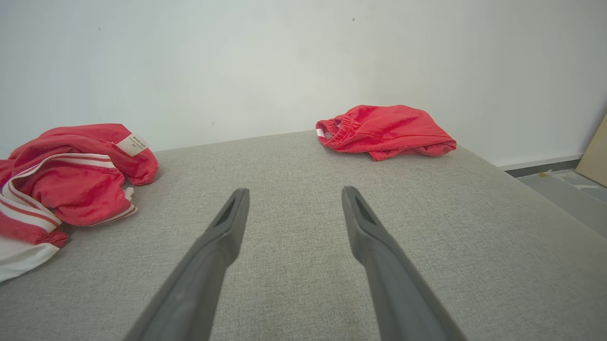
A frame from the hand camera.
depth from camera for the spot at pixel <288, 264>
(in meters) Somewhere near 0.207 meters.
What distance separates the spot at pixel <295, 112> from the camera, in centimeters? About 63.2 centimeters.
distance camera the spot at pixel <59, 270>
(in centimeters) It's 21.3 centimeters away.
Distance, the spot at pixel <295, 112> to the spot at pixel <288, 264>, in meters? Approximately 0.509 meters.
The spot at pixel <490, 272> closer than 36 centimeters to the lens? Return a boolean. true
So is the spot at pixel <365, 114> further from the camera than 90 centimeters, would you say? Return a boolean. false
